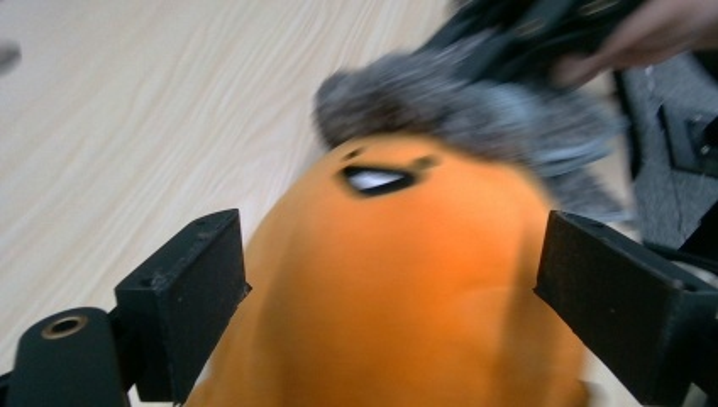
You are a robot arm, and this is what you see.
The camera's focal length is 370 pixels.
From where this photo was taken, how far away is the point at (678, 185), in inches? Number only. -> 41.3
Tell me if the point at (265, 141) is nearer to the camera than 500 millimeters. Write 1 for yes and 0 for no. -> 1
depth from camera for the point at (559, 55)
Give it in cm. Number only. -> 14.6
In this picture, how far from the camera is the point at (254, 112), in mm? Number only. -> 277
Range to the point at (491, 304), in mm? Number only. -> 96
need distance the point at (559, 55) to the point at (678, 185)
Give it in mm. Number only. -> 1233
